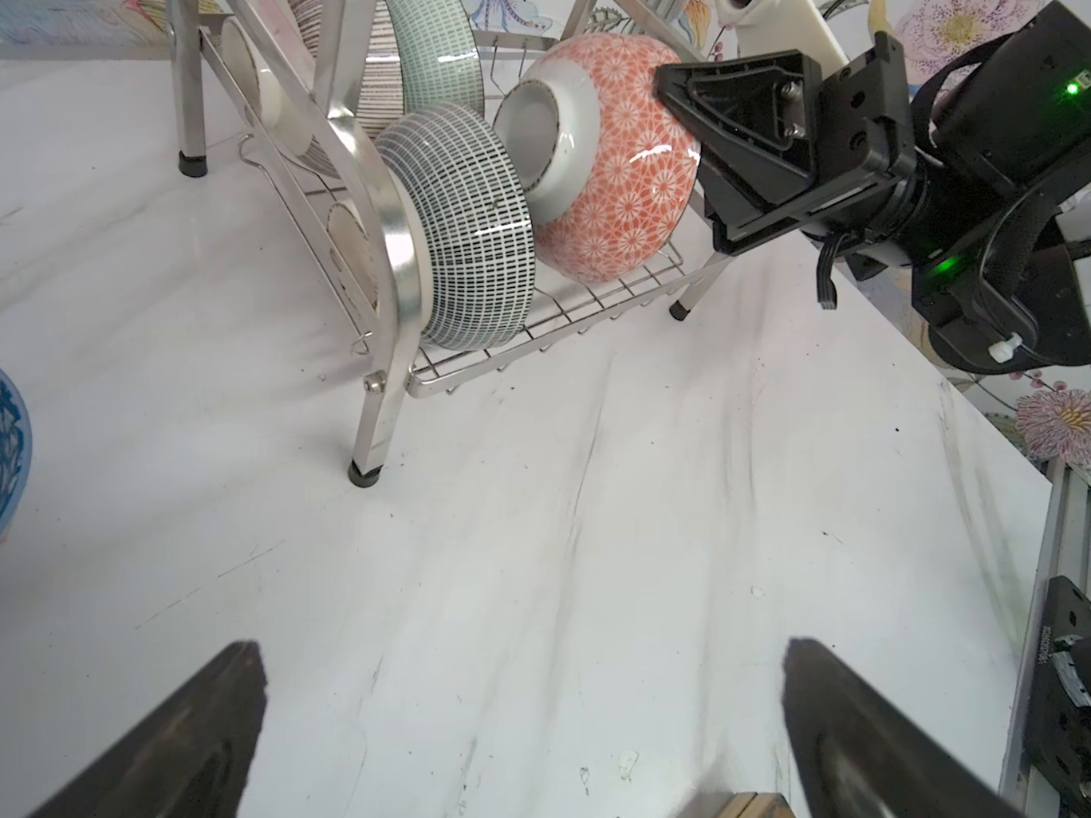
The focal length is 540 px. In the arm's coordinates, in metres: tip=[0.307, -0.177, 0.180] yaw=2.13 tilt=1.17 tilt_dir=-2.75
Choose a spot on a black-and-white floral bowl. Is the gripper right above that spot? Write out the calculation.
Black-and-white floral bowl: pixel (470, 231)
Going straight down, the gripper lands at: (370, 766)
Gap right in the picture ≈ -0.006 m (measured parallel to the ground, though from here the point appears right of the landing spot)
Gap up in the picture ≈ 0.157 m
Picture right, in the arm's axes = (cos(yaw), sin(yaw)) = (cos(2.13), sin(2.13)) = (-0.531, 0.848)
Picture up, in the arm's axes = (-sin(yaw), cos(yaw)) = (-0.848, -0.531)
Move = gap right × picture right + gap up × picture up = -0.006 × (-0.531, 0.848) + 0.157 × (-0.848, -0.531) = (-0.130, -0.088) m
Target = tip + move = (0.307, -0.177) + (-0.130, -0.088) = (0.177, -0.265) m
Distance to move = √((-0.130)² + (-0.088)²) = 0.157 m
Lined up (within 0.02 m)? 0.157 ≥ 0.02, so no
